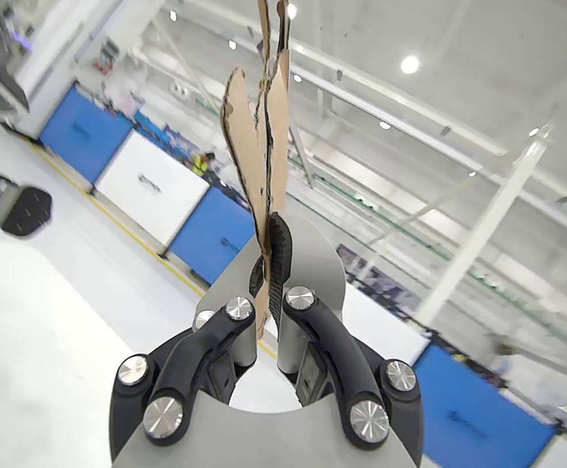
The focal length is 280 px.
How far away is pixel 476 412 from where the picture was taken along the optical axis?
7.853ft

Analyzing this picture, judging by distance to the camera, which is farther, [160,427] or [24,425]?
[24,425]

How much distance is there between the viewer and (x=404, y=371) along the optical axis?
0.239 feet

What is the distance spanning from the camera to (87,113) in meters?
3.037

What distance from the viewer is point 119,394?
0.067 m

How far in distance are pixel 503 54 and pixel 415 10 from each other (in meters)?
1.010

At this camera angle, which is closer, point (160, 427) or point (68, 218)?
point (160, 427)

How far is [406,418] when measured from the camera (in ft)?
0.209

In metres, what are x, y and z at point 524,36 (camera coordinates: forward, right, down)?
(2.412, 2.223, -1.820)

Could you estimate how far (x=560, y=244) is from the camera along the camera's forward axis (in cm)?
412.5

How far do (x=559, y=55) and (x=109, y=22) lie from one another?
4513mm

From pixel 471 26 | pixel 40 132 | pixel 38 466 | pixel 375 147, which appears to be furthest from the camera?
pixel 375 147

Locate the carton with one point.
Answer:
(262,152)

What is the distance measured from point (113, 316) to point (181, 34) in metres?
5.471

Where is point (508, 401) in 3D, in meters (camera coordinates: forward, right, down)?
(2.363, 1.945, 1.460)

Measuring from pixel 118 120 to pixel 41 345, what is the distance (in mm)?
3228

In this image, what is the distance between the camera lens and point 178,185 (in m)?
2.829

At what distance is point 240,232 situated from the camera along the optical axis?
9.218ft
